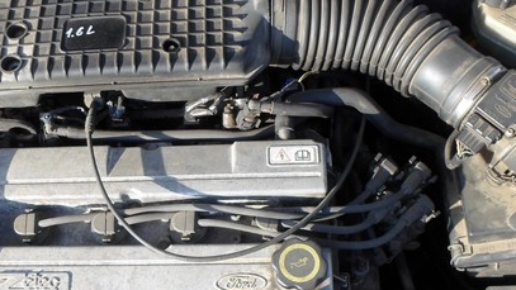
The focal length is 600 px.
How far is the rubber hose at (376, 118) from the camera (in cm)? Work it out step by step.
Edges: (295, 93), (444, 149)
Physical span ~ 20.8 cm
Apparent span = sqrt((444 - 295)**2 + (149 - 93)**2) = 159 px
Distance from the camera = focal length * physical span / apparent span = 600 * 20.8 / 159 = 78.5 cm
